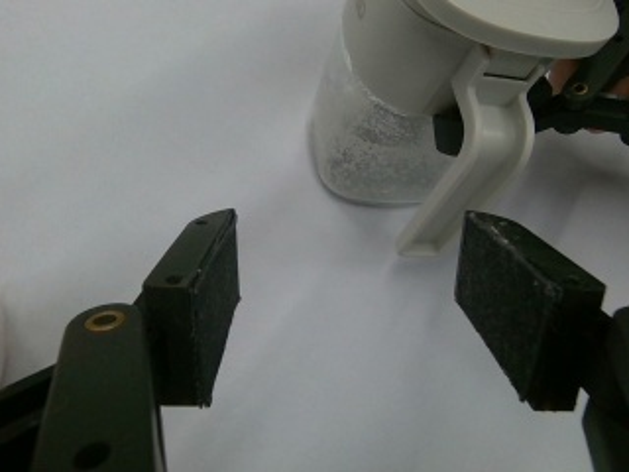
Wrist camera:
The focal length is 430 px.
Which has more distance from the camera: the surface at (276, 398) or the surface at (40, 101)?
surface at (40, 101)
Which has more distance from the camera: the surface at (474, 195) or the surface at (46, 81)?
surface at (46, 81)
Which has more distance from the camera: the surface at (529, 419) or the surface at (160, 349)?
surface at (529, 419)
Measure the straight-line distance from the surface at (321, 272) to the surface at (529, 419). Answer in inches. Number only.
4.4
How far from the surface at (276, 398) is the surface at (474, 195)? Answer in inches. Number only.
4.3
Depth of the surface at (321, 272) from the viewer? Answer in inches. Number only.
7.8
